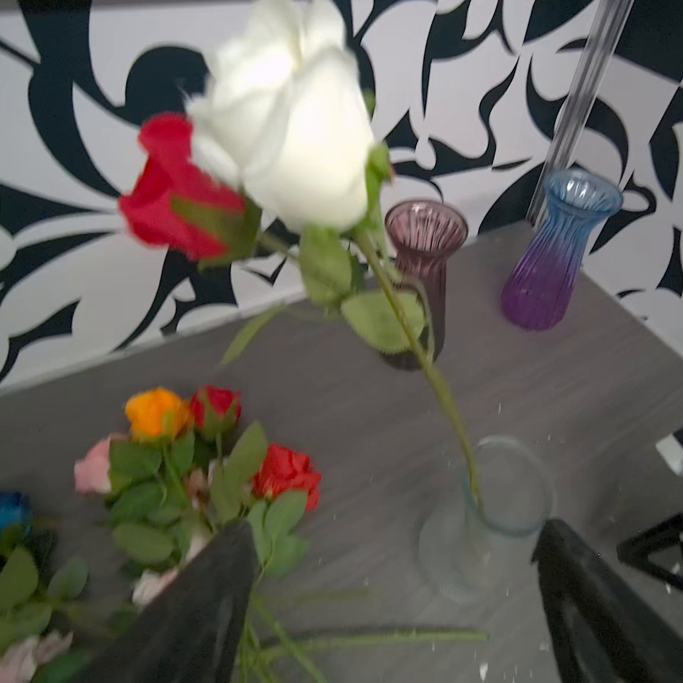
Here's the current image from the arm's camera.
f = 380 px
Against the white rose at pixel (292, 130) as a reference, what is the depth of the red bloom at pixel (180, 189) relative to the camera? Answer farther or closer.
farther

in this photo, which way does the white rose at pixel (292, 130) have to slide to end up at the red bloom at pixel (180, 189): right or left?
left

As seen in this image, should the gripper go down or up to line up with the white rose at pixel (292, 130)?
up

